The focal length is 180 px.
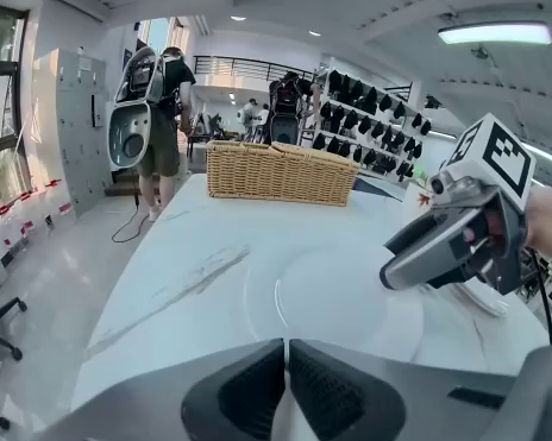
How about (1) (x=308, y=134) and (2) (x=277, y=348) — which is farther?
(1) (x=308, y=134)

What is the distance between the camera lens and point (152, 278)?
0.143 m

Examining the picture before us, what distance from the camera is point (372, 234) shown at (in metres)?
0.297

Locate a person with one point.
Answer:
[157,108]

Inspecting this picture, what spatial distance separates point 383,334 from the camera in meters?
0.119

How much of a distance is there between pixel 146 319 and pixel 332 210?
0.350 m

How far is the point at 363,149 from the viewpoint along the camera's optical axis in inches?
100.82

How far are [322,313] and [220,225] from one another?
0.175 metres

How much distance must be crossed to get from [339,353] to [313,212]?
0.281m

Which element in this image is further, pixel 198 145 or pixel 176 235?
pixel 198 145

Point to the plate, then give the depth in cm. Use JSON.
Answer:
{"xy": [339, 294], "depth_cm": 15.2}

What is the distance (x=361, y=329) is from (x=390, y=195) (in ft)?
4.740

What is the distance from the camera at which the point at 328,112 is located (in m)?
2.273

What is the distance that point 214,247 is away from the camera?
19.9 centimetres

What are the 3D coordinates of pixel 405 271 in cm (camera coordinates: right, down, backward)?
(11.2, 4.1, -12.9)

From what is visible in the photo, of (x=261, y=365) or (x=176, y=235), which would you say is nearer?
(x=261, y=365)

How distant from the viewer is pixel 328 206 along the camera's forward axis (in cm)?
38.6

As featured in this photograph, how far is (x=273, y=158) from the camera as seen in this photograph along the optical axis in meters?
0.321

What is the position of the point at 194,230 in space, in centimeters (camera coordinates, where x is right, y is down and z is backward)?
(-10.7, 1.1, -22.6)
